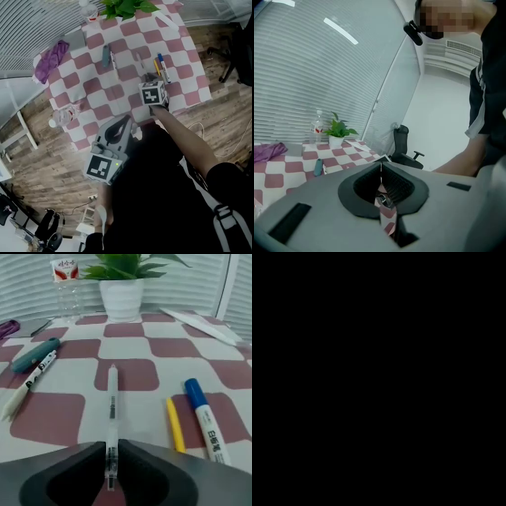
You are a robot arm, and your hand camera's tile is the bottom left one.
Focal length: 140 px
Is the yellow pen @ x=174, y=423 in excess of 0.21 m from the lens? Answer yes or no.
No.

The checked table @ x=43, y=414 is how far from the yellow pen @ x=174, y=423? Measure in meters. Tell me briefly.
Around 0.141 m, point to point.

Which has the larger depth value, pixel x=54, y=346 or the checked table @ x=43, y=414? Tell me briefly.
Pixel x=54, y=346, by depth.

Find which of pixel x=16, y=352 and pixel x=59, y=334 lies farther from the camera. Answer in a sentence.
Pixel x=59, y=334 is the farther one.

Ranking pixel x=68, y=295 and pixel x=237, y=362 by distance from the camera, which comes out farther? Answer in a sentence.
Pixel x=68, y=295 sits farther back.

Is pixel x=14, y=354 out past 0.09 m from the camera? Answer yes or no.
Yes.

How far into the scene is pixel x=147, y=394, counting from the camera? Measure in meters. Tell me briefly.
Close to 0.162 m.

